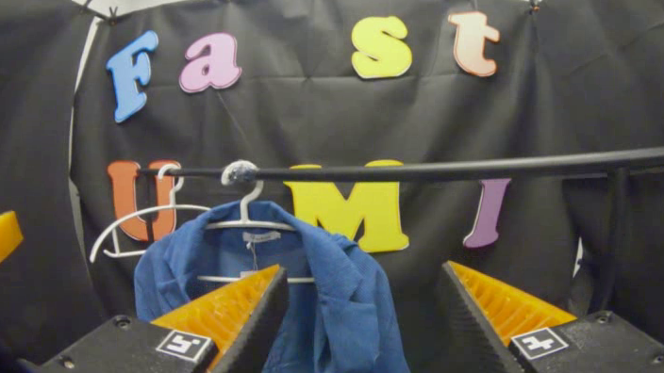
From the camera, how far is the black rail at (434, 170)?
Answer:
24.7 centimetres
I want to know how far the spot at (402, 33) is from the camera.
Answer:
86.1 centimetres
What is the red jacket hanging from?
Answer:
A white hanger, but the jacket is blue.
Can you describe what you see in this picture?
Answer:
A blue jacket hangs on a white hanger from a black rail, in front of a dark cloth backdrop with colourful letters, with the orange and black gripper fingers in the foreground.
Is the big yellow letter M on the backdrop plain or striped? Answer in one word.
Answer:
Plain
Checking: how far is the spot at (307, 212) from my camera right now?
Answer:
85.5 centimetres
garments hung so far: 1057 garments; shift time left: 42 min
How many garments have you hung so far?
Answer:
I have hung 1057 garments so far.
